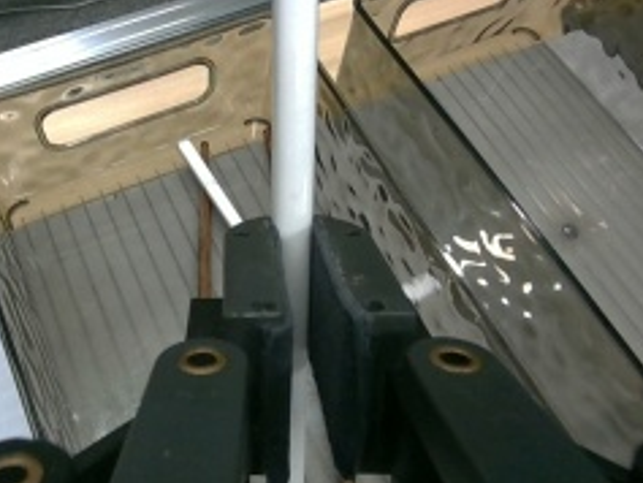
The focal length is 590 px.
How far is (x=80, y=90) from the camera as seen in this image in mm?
237

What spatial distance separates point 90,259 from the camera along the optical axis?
10.72 inches

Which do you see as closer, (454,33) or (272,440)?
(272,440)

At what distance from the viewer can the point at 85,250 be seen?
0.896 ft

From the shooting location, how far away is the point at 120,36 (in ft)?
3.821

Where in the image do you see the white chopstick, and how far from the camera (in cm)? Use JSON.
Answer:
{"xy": [294, 104], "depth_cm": 8.9}

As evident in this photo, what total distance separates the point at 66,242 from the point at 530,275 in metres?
0.207

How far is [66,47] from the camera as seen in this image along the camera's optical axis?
1.136 m

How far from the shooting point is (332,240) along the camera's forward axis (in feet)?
0.302

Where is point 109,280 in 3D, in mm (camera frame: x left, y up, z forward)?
(100, -19, 269)

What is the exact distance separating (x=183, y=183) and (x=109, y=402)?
0.115m

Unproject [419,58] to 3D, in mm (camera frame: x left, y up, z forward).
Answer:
(-55, 106, 349)

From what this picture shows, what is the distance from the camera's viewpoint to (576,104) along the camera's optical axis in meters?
0.366

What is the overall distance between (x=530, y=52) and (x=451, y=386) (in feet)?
1.176

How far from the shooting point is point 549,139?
1.154ft

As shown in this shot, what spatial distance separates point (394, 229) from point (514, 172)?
12.1 cm

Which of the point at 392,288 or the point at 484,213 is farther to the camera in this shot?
the point at 484,213

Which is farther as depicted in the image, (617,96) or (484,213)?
(617,96)
